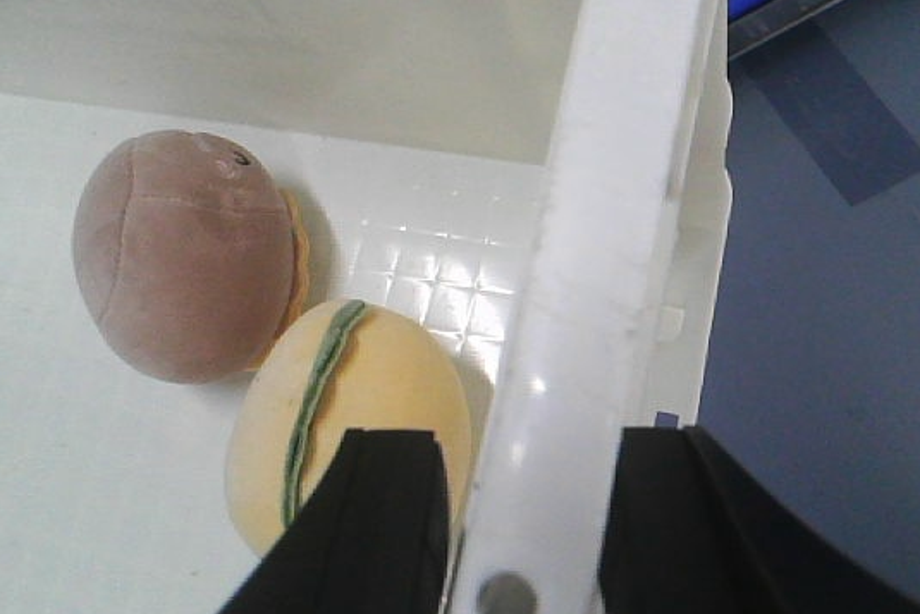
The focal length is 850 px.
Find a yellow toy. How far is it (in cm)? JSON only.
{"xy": [343, 401], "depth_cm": 26.8}
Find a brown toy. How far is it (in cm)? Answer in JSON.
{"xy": [181, 257], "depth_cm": 29.1}
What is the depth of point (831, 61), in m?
1.25
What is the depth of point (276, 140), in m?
0.37
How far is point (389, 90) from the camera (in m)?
0.31
